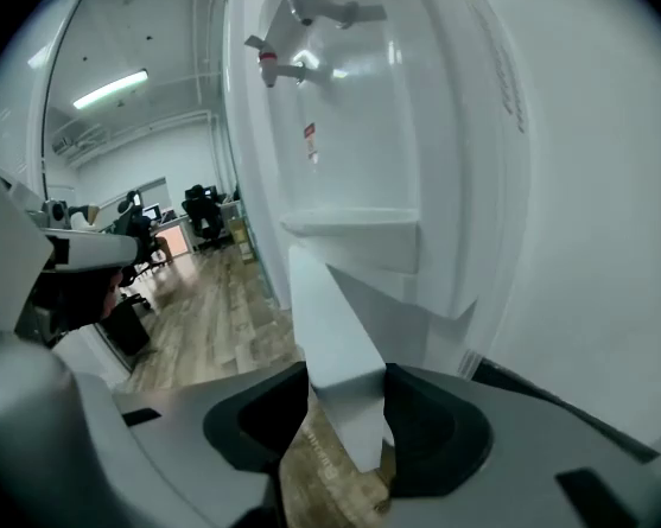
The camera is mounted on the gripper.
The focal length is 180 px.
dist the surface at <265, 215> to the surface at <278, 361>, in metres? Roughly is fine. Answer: 0.56 m.
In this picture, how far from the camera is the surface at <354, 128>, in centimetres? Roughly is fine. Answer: 14 cm.
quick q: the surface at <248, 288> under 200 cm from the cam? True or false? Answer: True.
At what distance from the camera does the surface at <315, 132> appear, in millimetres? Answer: 192 mm.
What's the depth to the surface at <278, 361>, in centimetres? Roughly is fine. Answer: 56 cm.
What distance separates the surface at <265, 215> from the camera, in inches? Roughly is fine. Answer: 28 in.
